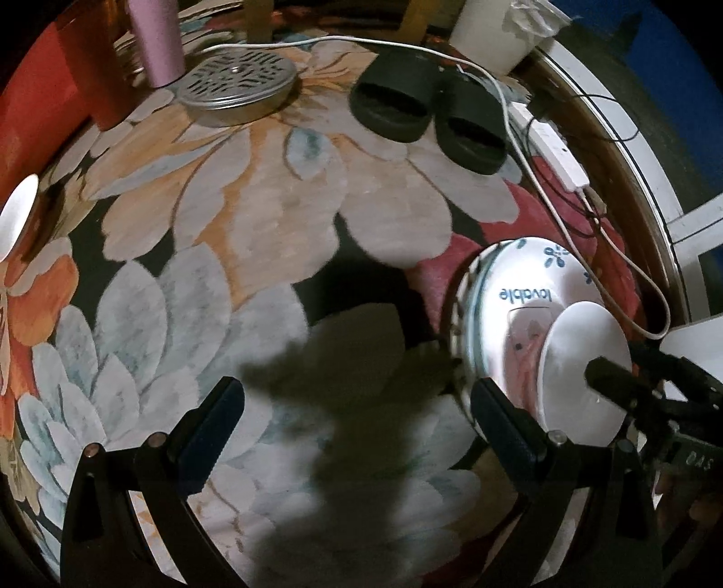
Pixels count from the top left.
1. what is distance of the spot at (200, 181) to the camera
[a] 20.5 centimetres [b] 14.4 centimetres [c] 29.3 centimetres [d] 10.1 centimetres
a
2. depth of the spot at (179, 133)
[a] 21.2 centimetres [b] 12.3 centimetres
a
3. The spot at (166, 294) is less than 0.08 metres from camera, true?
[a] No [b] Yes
a
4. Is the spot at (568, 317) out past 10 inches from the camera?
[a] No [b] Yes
a
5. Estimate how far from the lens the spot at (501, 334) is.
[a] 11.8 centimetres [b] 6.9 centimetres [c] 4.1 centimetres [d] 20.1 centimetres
d
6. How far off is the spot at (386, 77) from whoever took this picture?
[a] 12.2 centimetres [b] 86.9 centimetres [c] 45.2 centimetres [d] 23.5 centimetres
d
